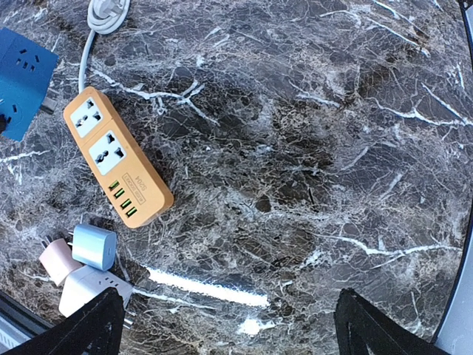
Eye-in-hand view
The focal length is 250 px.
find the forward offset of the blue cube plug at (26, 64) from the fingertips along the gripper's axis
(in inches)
It's 3.6 in.
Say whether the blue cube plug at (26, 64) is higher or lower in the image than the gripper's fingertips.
In the image, the blue cube plug at (26, 64) appears higher than the gripper's fingertips.
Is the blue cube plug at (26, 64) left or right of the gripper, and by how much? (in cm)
It's 14.8 cm to the left.
